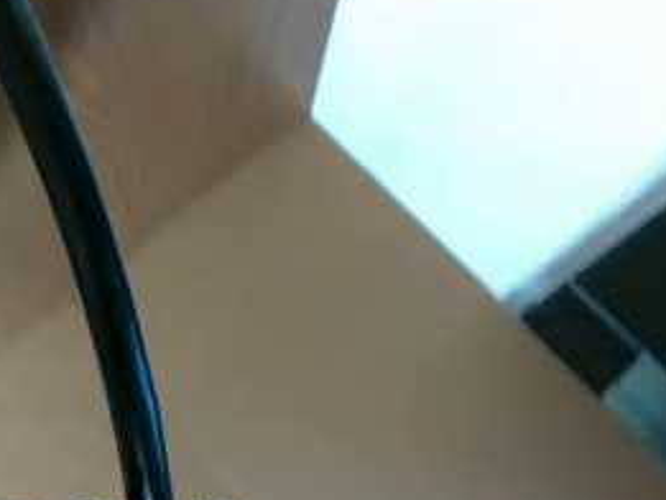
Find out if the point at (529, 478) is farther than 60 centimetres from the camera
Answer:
yes
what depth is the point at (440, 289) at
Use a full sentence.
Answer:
Measured from the camera, the point at (440, 289) is 110.5 centimetres away.
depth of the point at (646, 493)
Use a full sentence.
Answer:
From the lens, the point at (646, 493) is about 103.8 centimetres away.
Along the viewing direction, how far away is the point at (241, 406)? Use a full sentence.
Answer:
The distance from the camera to the point at (241, 406) comes out to 102.9 centimetres.
